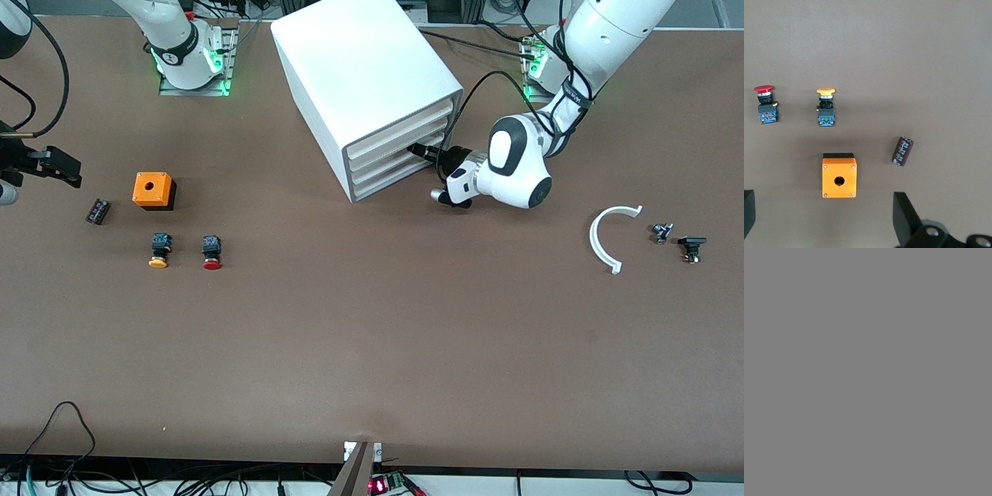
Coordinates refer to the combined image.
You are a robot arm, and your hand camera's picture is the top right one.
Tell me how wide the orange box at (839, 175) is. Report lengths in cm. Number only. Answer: 7.3
